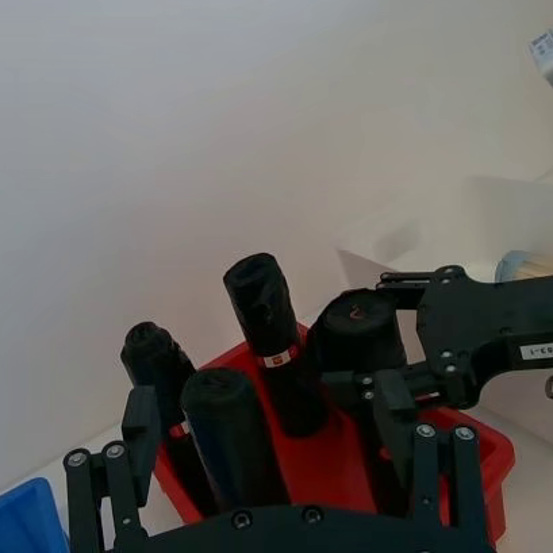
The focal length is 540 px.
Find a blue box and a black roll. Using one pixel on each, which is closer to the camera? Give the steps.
Blue box: at (18, 522), depth ~ 38.4 cm
Black roll: at (222, 407), depth ~ 27.1 cm
Comparison: 27.1 < 38.4
Answer: black roll
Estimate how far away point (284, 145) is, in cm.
58.2
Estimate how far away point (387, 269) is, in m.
0.449
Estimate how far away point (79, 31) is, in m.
0.463
